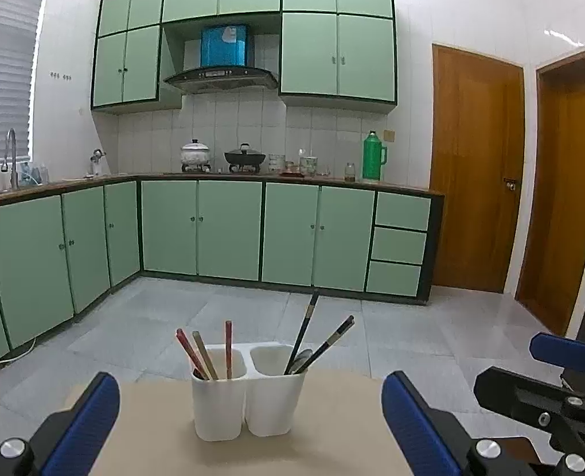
Can you tell how far point [315, 60] is from the camera? Report lengths in m. Return JSON.
Answer: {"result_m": 2.16}
How far back from the lens is point [444, 126]? Report lengths in m. Return JSON.
Answer: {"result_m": 2.55}
So how far away from us is point [409, 318] in this picture? Report lengths in m. Return JSON.
Answer: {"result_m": 2.10}
depth from camera for point [237, 205]
Report lengths in m. Return JSON.
Answer: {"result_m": 2.33}
I want to know how far point [271, 66] is from point [444, 126]. Report lengths in m. Return JSON.
Answer: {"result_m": 1.44}
